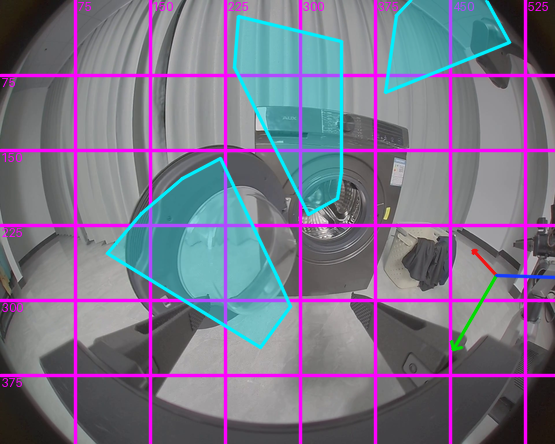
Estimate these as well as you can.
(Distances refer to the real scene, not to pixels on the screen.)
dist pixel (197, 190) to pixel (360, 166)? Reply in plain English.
A straight line from pixel (197, 190) to pixel (360, 166) would be 20.6 inches long.

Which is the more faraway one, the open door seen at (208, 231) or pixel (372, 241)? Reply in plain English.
Of the open door seen at (208, 231) and pixel (372, 241), the one with the larger depth is pixel (372, 241).

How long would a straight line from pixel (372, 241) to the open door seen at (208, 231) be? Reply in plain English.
Pixel (372, 241) and the open door seen at (208, 231) sit about 26.0 inches from each other.

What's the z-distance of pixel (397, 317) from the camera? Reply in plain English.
Pixel (397, 317) sits 2.2 inches from the camera.

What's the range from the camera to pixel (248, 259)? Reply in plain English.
Seen from the camera, pixel (248, 259) lies at a depth of 15.1 inches.

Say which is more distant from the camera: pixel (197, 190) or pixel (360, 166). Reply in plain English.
Depth comparison of pixel (197, 190) and pixel (360, 166): the farther is pixel (360, 166).

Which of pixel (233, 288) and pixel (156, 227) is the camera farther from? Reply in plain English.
Seen from the camera, of pixel (233, 288) and pixel (156, 227) the further one is pixel (233, 288).

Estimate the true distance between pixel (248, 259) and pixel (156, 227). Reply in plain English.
Between pixel (248, 259) and pixel (156, 227), the distance is 9.5 inches.

